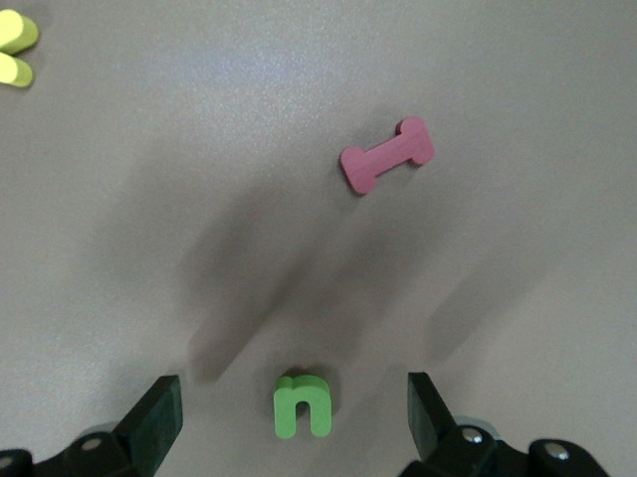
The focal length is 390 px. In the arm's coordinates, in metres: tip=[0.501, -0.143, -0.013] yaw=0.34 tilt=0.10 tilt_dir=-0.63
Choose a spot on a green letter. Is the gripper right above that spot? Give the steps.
Green letter: at (286, 409)
Spot straight below the gripper: (295, 380)
Offset right in the picture ~ -0.003 m
Offset up in the picture ~ -0.006 m
Picture right, in the arm's axes = (cos(yaw), sin(yaw)) = (cos(0.34), sin(0.34)) = (0.943, 0.333)
Picture up, in the arm's axes = (-sin(yaw), cos(yaw)) = (-0.333, 0.943)
Move = offset right * picture right + offset up * picture up = -0.003 * (0.943, 0.333) + (-0.006) * (-0.333, 0.943) = (-0.001, -0.007) m
Target = tip + move = (0.501, -0.143) + (-0.001, -0.007) = (0.500, -0.150) m
Distance to move = sqrt((-0.001)**2 + (-0.007)**2) = 0.007 m
Lined up (within 0.02 m)? 0.007 < 0.02, so yes
